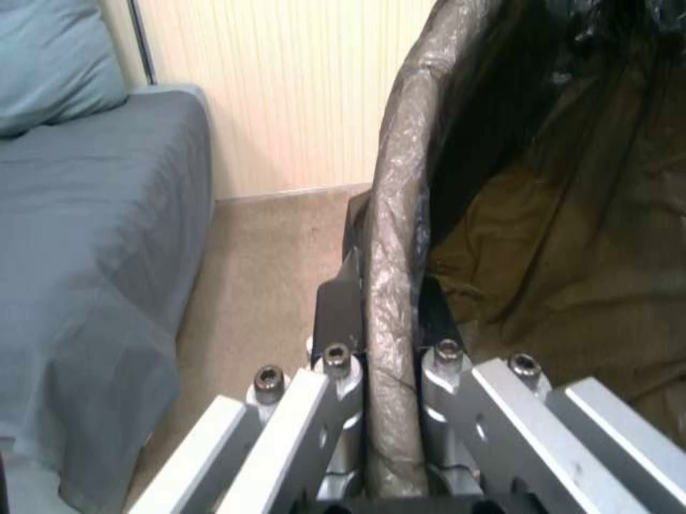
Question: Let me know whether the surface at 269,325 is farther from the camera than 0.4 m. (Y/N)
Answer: Y.

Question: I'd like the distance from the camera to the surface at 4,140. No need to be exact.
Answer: Roughly 0.67 m.

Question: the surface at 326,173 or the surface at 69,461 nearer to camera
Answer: The surface at 69,461.

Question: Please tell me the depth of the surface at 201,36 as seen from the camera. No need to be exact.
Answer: Roughly 0.89 m.

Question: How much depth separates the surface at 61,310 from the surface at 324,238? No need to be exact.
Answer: Roughly 0.62 m.

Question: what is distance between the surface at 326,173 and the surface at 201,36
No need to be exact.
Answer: Roughly 0.45 m.

